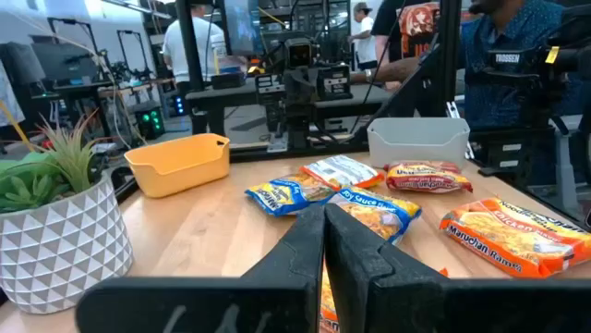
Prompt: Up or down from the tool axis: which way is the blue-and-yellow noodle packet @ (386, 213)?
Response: down

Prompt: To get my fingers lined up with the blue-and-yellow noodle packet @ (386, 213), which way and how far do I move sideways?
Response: 10.1 centimeters right

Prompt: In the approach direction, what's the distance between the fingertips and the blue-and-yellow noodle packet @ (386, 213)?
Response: 24.0 centimeters

